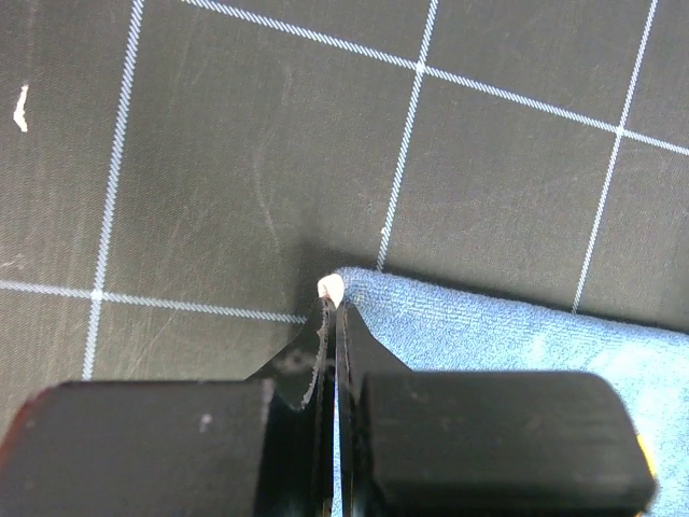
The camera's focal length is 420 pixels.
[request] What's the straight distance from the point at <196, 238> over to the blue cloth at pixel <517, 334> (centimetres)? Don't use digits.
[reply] Fourteen centimetres
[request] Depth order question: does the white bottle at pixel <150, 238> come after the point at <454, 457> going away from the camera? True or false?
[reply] Not in view
